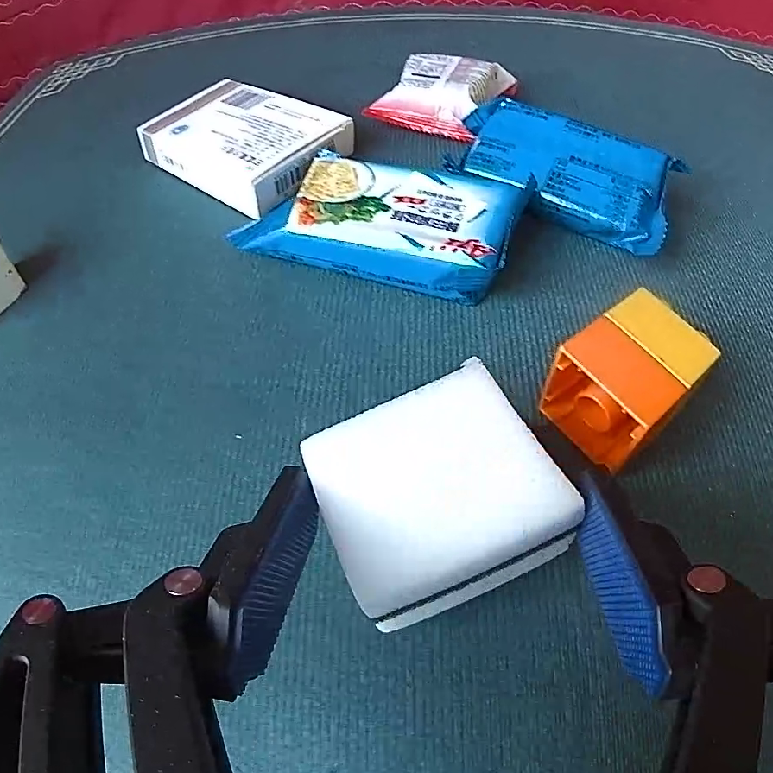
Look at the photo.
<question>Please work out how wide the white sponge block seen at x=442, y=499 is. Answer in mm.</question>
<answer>About 48mm, judging by the image.</answer>
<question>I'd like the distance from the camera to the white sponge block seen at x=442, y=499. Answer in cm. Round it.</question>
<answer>Maybe 11cm.</answer>
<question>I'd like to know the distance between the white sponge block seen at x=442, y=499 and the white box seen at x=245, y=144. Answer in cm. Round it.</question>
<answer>Approximately 18cm.</answer>
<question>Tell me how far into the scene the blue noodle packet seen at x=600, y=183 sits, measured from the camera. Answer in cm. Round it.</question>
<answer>Depth: 20cm.</answer>
